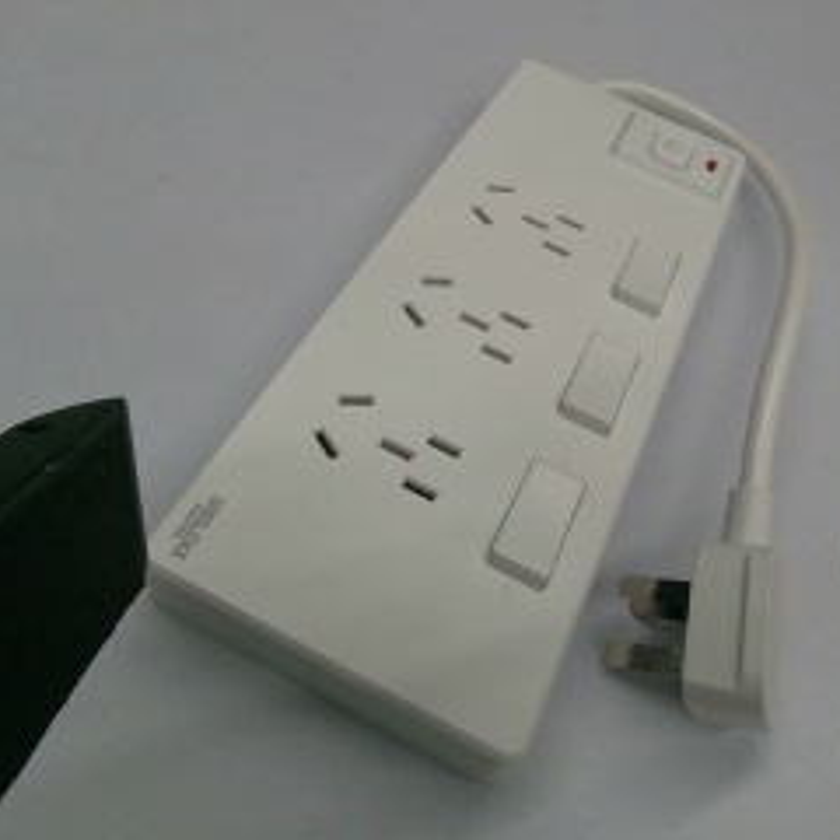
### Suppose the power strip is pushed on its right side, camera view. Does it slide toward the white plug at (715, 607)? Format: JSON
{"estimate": "no"}

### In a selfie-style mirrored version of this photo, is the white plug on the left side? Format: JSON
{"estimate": "yes"}

